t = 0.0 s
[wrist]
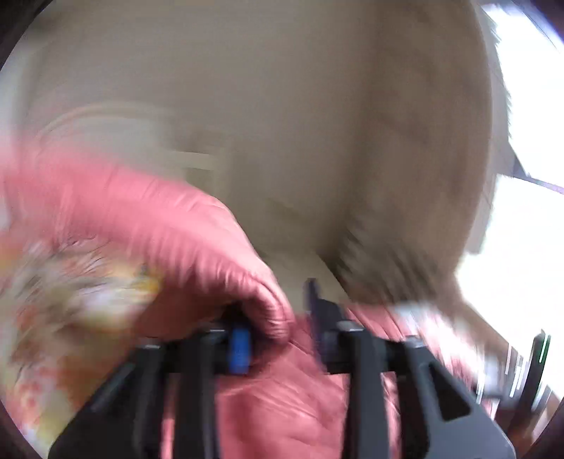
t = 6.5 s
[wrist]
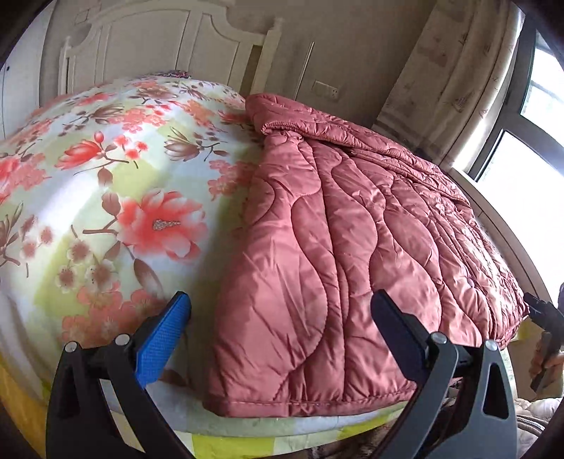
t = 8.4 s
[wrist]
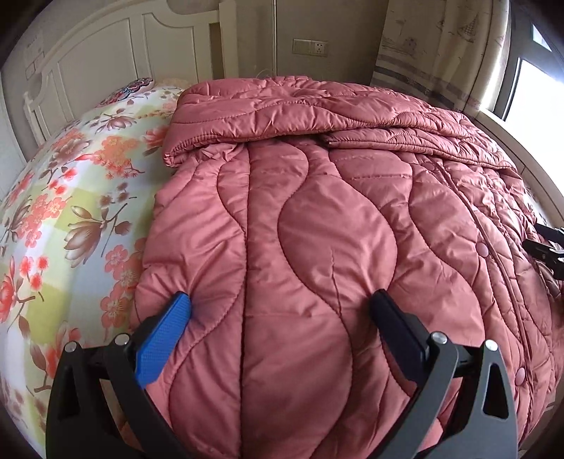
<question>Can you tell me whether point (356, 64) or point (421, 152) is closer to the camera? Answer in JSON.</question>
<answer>{"value": "point (421, 152)"}</answer>
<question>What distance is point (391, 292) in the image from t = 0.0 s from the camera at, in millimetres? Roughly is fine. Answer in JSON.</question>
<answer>{"value_mm": 698}</answer>
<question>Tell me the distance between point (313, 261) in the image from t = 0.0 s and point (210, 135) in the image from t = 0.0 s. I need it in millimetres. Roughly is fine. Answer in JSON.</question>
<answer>{"value_mm": 675}</answer>
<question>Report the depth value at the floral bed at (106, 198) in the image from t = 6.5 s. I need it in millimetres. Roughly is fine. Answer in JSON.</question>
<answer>{"value_mm": 134}</answer>
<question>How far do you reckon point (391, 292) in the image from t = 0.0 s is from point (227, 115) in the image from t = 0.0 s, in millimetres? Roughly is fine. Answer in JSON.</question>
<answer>{"value_mm": 949}</answer>
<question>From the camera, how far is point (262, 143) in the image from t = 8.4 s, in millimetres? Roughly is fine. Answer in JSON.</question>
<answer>{"value_mm": 181}</answer>
